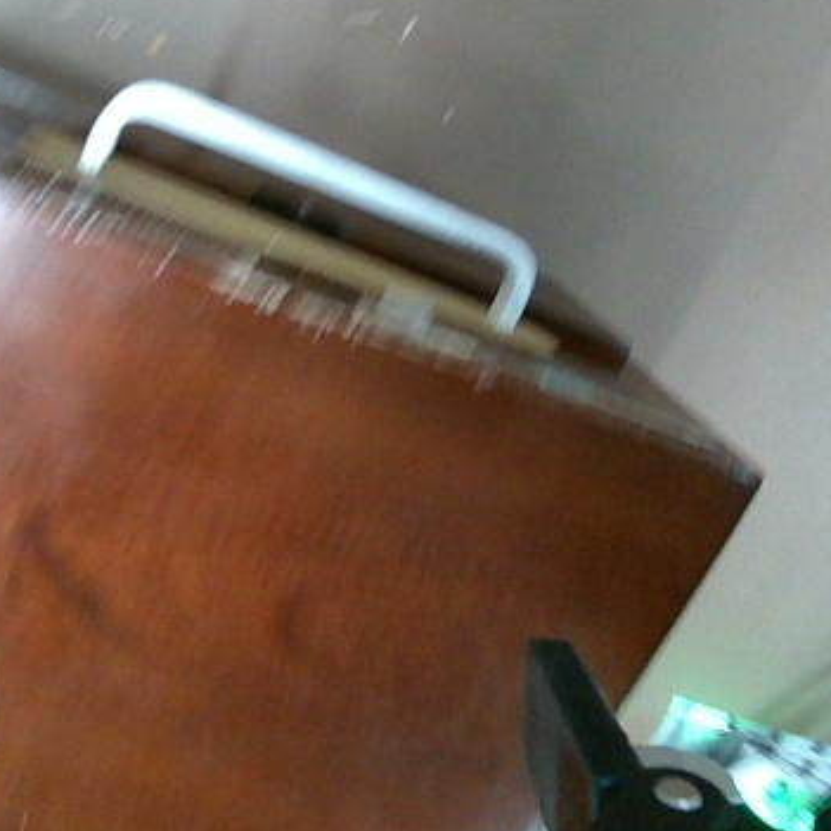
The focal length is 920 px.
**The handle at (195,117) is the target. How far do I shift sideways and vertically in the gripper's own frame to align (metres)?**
0.034 metres left, then 0.119 metres up

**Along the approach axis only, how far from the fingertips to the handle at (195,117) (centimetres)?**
approximately 18.3 centimetres

